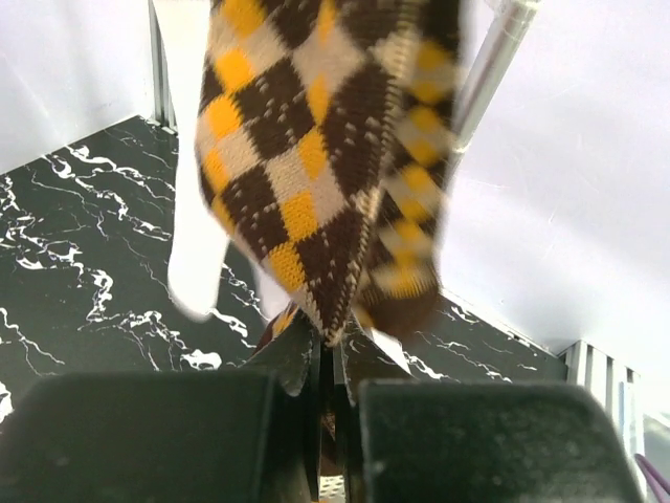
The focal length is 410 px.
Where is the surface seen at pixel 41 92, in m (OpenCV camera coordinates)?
(-0.358, -0.197, 0.489)

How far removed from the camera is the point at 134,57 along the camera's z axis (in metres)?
0.579

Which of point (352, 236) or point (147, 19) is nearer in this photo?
point (352, 236)

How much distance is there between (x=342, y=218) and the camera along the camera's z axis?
0.294 ft

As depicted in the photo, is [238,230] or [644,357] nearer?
[238,230]

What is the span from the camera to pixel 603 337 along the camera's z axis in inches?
21.86

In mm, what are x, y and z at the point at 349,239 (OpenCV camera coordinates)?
(3, -3, 89)

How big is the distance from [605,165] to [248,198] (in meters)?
0.449

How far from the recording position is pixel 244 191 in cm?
10.8

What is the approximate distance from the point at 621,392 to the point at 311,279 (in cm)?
60.2

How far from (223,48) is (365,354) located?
0.287 ft

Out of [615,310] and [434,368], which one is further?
[615,310]

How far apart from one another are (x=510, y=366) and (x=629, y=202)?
9.17 inches

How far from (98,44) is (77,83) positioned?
2.24 inches

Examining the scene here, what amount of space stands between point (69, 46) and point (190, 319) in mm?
365

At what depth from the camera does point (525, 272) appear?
550 millimetres

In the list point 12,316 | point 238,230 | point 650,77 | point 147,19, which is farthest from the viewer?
point 147,19

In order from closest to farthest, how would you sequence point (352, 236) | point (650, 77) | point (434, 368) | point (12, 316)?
point (352, 236), point (650, 77), point (12, 316), point (434, 368)

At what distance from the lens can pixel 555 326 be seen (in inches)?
22.81

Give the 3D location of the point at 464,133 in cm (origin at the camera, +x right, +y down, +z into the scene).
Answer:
(9.4, -9.0, 29.9)

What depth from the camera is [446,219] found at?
1.827ft

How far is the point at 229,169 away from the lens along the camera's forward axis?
0.111 metres

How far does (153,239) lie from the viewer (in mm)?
495
